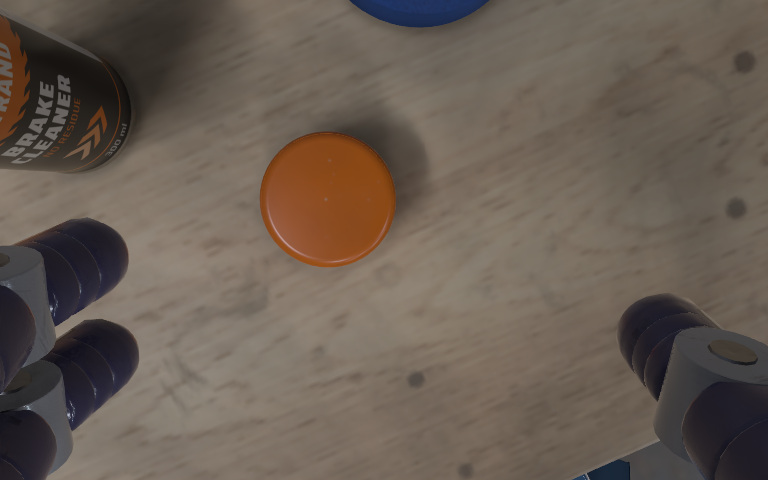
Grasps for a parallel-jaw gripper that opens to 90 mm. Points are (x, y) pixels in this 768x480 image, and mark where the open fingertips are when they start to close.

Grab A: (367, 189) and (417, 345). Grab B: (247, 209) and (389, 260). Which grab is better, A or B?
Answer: B

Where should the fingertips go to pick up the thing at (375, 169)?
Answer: [[304, 117], [356, 277]]

